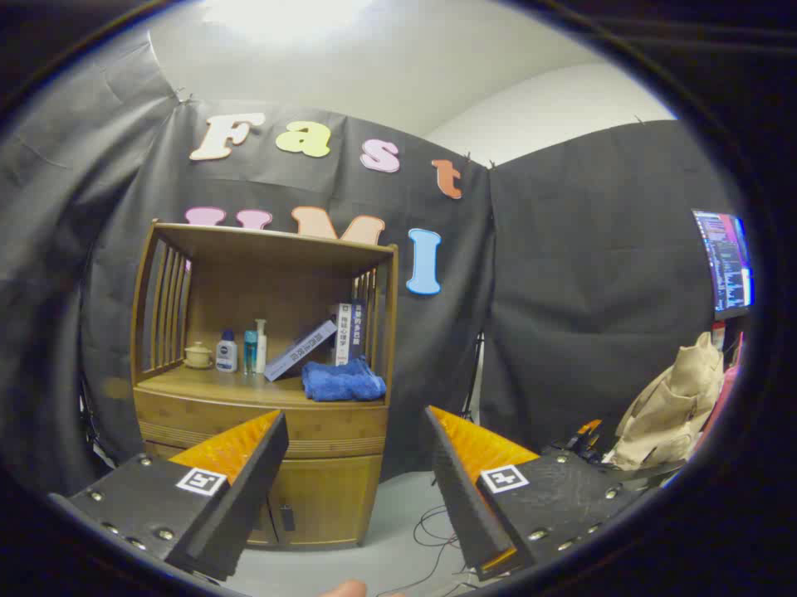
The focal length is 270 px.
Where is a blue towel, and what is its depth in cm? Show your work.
Pixel: (346, 382)
Opposite edges: (304, 384), (379, 377)
Size in the image = √((379 - 304)² + (384 - 377)²) = 75 px
Physical size ≈ 15.7 cm
Depth = focal length × physical size / size in the image = 270 × 15.7 / 75 = 56.5 cm
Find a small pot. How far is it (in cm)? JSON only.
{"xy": [198, 355], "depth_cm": 65.2}
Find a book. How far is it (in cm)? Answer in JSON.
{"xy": [305, 345], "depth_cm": 68.8}
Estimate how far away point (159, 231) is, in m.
0.454
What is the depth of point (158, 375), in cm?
50.5
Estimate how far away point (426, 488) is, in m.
0.953
